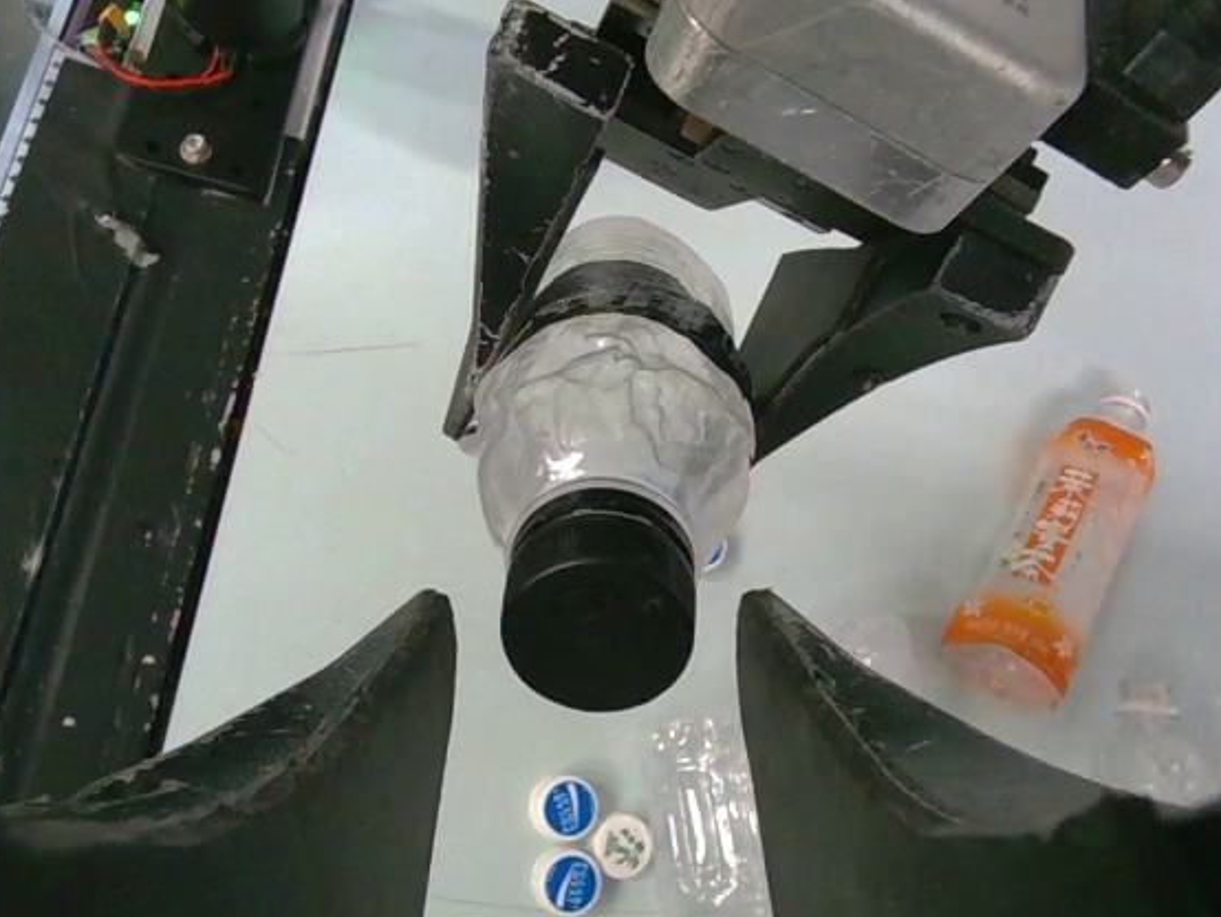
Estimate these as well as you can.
In the real world, how wide is the black cap near (598, 583)?
1: 0.029 meters
2: 0.051 meters

1

How wide does the hand have to open to take the orange bottle?
1: 0.031 meters
2: 0.058 meters
3: 0.016 meters
4: 0.008 meters

2

Which is the closer of the two, the orange bottle or the black cap near (598, 583)?
1: the orange bottle
2: the black cap

2

what's the real distance the white cap near (565, 878) to the black cap near (598, 583)
1: 0.516 meters
2: 0.334 meters

2

Estimate the distance between the camera and the white cap near (565, 878).
1: 0.222 meters
2: 0.835 meters
3: 0.431 meters
4: 1.618 meters

3

